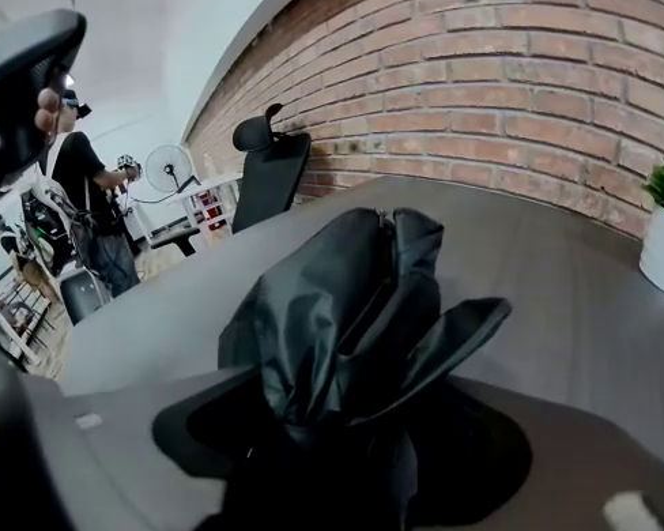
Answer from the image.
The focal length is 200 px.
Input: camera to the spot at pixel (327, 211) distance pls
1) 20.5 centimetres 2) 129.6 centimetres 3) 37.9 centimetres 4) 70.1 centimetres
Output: 3) 37.9 centimetres
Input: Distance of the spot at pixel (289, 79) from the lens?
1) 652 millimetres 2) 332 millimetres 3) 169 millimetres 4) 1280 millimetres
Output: 1) 652 millimetres
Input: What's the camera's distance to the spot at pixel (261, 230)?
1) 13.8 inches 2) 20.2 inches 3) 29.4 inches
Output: 1) 13.8 inches
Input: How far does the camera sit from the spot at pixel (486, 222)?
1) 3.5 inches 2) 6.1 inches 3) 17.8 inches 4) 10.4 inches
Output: 4) 10.4 inches
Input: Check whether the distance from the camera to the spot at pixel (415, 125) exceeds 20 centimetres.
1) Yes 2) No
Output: 1) Yes
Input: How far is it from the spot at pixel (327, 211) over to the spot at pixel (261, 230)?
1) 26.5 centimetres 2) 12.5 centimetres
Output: 2) 12.5 centimetres
